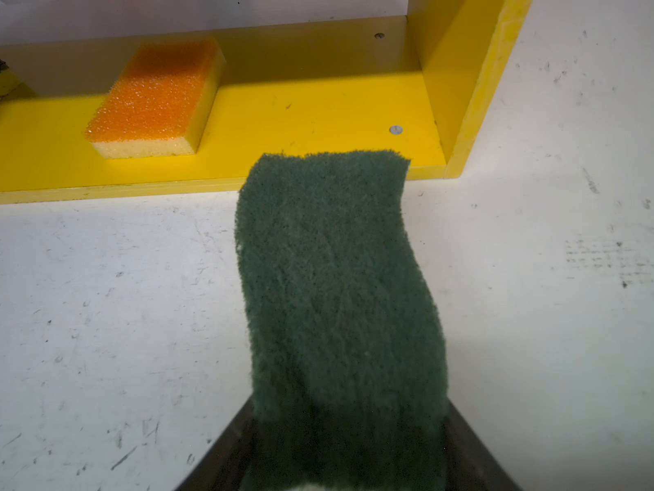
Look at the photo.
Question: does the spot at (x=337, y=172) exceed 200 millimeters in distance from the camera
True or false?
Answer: False

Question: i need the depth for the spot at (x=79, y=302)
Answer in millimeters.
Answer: 178

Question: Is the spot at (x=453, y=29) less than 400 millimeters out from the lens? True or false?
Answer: True

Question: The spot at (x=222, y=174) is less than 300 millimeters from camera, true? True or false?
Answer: True

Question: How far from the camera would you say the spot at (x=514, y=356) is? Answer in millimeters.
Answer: 133

